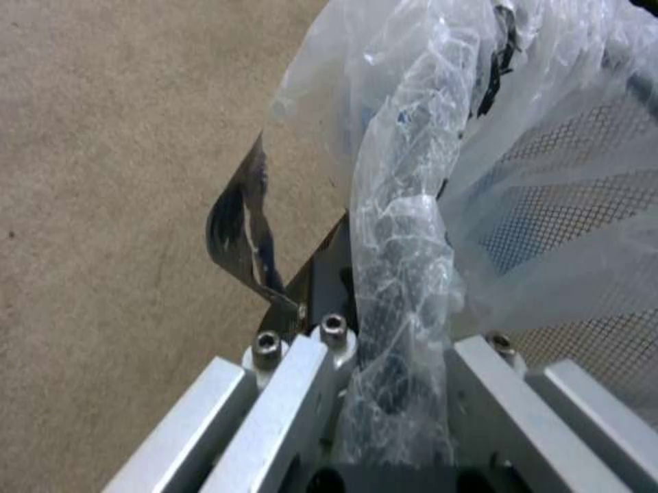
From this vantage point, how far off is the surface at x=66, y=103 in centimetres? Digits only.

40.1

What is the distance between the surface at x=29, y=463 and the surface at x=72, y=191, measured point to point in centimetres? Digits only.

20.5

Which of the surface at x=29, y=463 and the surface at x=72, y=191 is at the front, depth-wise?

surface at x=29, y=463

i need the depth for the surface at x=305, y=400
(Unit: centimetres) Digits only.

7.8

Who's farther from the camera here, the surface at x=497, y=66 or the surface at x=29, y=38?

surface at x=29, y=38

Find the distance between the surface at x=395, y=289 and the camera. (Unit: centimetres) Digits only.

9.9

